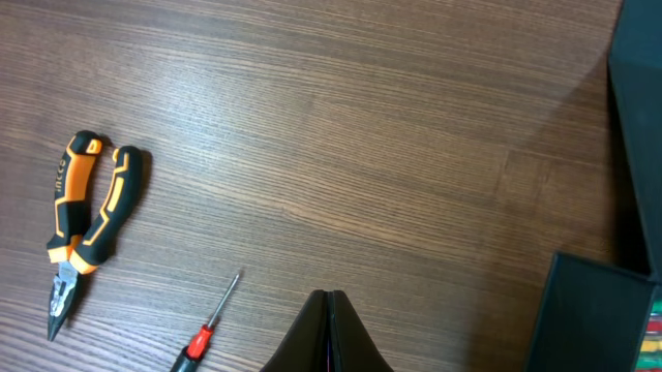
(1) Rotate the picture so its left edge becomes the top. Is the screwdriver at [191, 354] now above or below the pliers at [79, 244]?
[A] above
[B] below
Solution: B
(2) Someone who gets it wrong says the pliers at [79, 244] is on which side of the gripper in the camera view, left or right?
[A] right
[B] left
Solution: A
